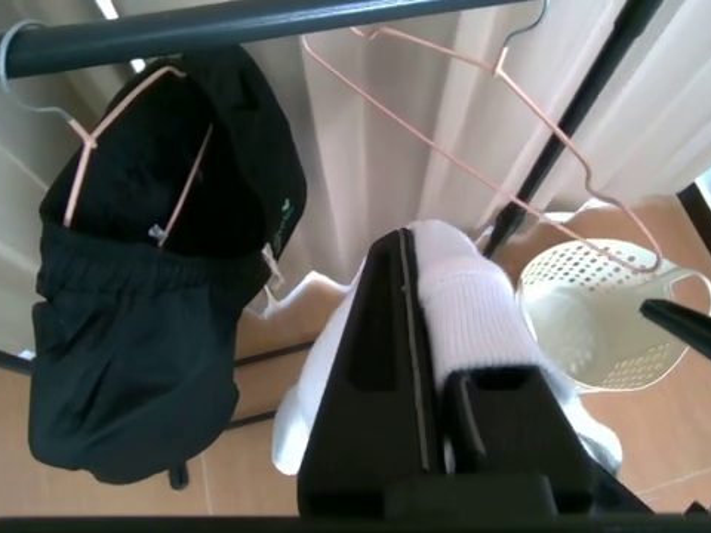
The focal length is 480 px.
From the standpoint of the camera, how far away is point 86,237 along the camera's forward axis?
366 mm

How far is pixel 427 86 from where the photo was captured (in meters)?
0.770

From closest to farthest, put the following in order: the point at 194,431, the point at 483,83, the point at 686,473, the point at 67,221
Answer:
the point at 67,221 < the point at 194,431 < the point at 483,83 < the point at 686,473

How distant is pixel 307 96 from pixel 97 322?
453 millimetres

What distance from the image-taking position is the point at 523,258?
1521mm

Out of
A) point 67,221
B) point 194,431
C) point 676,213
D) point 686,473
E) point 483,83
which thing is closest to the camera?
point 67,221

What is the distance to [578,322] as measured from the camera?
1423mm

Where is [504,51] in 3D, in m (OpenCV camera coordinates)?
(0.238, -0.345, 0.759)

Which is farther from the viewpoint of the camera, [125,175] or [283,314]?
[283,314]

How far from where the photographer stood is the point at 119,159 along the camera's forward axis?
0.444 m

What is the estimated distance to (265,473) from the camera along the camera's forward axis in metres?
1.294

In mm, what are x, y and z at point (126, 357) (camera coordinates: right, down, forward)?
(-193, 77, 418)

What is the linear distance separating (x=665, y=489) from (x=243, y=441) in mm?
1152

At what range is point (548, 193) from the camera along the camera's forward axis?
133.1 cm

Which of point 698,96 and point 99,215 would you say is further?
point 698,96

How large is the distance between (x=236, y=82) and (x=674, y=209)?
1627 mm

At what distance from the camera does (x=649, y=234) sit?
1550mm

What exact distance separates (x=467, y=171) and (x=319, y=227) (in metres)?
0.363

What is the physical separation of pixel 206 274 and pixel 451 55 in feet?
1.629

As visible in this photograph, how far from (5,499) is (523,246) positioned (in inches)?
63.26

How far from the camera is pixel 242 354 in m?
1.406

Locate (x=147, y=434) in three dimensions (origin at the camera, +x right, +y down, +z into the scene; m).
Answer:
(-0.218, 0.177, 0.517)
